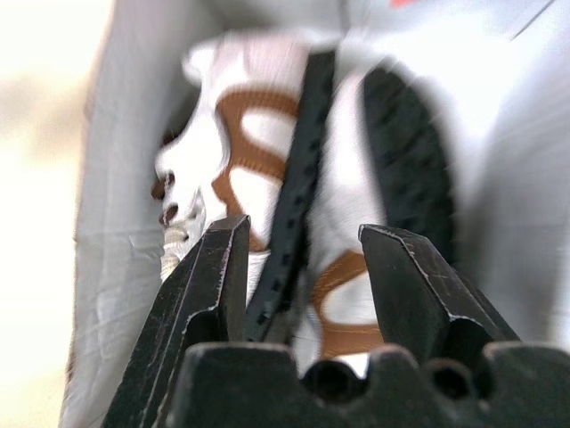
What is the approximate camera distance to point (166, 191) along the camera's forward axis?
0.15 metres

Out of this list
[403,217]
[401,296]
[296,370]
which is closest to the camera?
[296,370]

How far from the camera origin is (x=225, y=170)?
0.13 m

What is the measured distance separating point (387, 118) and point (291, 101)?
36 mm

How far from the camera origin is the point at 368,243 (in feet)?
0.34

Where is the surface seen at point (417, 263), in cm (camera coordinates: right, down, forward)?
(2.8, 1.1, 7.3)

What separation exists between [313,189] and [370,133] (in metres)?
0.03

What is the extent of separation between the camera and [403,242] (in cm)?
8.0

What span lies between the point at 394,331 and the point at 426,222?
5.1cm

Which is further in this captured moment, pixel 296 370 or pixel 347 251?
pixel 347 251

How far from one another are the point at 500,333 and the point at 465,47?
11.7cm

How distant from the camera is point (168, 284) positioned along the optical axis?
0.07 meters

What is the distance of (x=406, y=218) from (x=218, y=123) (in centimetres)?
7.4

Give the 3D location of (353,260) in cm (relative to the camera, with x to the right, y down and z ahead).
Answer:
(2.7, 1.8, 13.0)

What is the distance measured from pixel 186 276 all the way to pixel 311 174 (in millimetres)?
73

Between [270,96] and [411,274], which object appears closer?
[411,274]

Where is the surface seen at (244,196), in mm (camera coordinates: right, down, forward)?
(-13, -6, 129)

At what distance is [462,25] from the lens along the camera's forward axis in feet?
0.42

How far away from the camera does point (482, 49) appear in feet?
0.43

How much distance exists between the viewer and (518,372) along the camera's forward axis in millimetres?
56

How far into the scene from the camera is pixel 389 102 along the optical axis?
0.13m

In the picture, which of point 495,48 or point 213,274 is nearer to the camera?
point 213,274

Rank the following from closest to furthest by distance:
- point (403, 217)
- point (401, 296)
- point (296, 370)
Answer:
point (296, 370)
point (401, 296)
point (403, 217)
